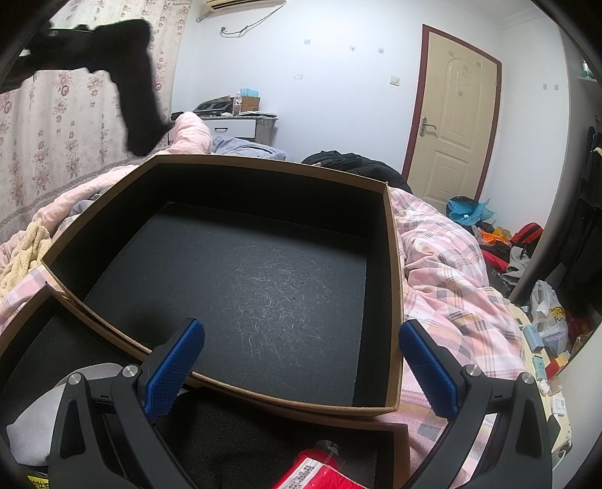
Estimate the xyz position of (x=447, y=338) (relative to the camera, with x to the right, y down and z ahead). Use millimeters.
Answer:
(133, 73, 167)

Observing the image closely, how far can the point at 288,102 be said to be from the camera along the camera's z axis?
174.5 centimetres

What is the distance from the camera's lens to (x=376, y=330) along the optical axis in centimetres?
15.8

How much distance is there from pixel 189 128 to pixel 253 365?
23.55 inches

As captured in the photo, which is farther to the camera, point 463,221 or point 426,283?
point 463,221

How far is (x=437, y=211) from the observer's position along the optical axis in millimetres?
667

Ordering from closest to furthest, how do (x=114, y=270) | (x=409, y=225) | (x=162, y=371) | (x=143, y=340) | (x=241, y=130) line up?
(x=162, y=371) < (x=143, y=340) < (x=114, y=270) < (x=409, y=225) < (x=241, y=130)

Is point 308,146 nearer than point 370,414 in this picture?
No

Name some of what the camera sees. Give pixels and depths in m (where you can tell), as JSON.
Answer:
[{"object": "pink plaid quilt", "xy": [452, 271], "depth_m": 0.293}, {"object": "black-lined cardboard box", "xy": [395, 263], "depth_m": 0.153}, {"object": "red printed package", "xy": [312, 472]}]

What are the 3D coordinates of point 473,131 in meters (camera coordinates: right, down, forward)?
(1.674, -1.206, 1.491)

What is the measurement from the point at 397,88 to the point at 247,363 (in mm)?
2239

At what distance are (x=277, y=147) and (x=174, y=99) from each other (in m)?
1.215

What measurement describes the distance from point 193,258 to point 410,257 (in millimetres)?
346

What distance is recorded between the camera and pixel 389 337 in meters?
0.126

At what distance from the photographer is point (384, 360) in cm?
12.3

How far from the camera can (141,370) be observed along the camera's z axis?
0.062 meters

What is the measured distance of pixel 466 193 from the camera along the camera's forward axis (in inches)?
72.68

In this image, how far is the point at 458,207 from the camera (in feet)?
5.383
